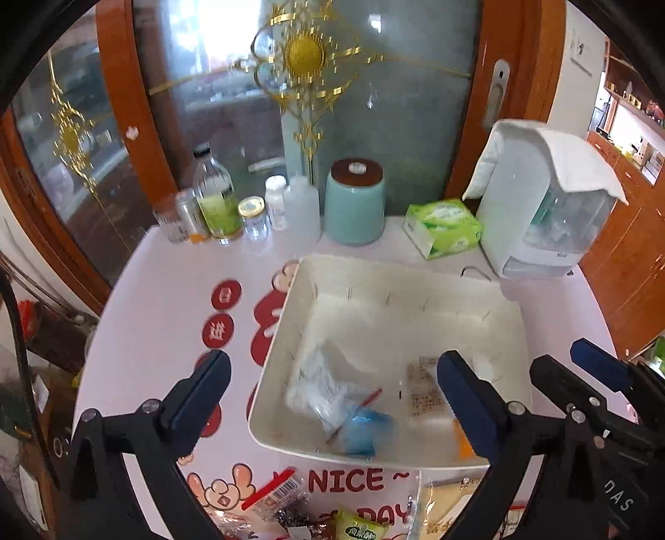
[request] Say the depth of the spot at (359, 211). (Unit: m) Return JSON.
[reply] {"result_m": 0.41}
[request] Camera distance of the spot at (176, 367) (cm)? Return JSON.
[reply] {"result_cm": 33}
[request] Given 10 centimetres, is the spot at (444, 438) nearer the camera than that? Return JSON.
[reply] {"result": false}
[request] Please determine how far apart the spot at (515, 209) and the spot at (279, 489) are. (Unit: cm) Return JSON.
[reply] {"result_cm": 52}
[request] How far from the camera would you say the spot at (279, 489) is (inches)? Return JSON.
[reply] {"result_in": 9}
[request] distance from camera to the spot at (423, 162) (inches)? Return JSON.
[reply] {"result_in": 18}
